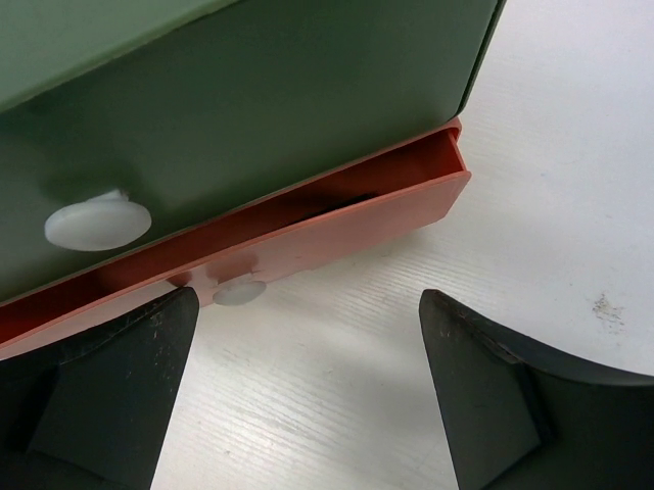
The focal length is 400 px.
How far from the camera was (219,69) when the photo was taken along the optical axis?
65 mm

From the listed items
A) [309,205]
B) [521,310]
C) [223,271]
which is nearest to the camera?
[223,271]

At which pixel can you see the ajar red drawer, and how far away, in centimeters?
[337, 219], 13.5 centimeters

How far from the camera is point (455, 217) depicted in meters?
0.256

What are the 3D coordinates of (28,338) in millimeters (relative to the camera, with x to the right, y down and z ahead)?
(-106, 31, 141)

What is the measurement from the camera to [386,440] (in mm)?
243

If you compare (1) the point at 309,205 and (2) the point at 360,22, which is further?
(1) the point at 309,205

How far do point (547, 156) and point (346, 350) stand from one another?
177 millimetres

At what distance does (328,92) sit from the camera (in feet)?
0.267

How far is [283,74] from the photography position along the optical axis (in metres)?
0.071

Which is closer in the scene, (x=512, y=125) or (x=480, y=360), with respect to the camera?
(x=480, y=360)

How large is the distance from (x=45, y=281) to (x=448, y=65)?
0.130m

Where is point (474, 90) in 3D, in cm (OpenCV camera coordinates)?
(10.2, -10.8, 26.6)

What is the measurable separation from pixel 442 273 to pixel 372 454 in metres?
0.120

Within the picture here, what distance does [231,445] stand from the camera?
0.260 metres

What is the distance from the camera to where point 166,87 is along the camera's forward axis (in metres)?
0.064

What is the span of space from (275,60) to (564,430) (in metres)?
0.076

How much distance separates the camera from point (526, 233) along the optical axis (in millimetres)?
246
